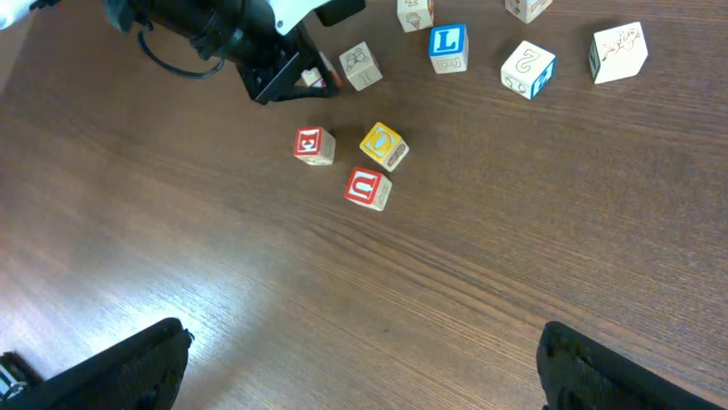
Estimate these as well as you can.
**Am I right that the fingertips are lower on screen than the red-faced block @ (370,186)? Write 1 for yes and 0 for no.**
1.

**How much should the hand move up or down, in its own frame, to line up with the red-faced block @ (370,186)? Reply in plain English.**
The TCP, moving up or down in the gripper frame to center on the red-faced block @ (370,186), needs to go 5.3 cm down.

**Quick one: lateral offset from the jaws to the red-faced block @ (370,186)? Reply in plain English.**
0.7 cm to the right or so.

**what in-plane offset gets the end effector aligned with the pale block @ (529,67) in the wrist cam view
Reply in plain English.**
Shift 13.8 cm to the right and 4.8 cm up.

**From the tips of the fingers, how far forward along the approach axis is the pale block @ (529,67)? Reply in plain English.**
About 25.1 cm.

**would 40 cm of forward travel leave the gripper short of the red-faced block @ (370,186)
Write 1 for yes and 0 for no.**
0

